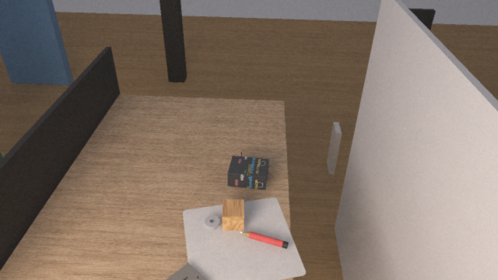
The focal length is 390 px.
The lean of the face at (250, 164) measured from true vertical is 90 deg.
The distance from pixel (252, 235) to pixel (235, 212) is 7.8 cm.
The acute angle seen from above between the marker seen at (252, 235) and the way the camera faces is 71 deg.
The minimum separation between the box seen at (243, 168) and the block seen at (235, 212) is 11.3 cm.
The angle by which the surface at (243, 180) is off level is 90 deg.
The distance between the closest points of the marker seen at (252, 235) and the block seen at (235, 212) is 1.3 cm.
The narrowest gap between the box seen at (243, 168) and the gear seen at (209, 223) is 14.7 cm.
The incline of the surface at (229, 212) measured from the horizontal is 2 deg.
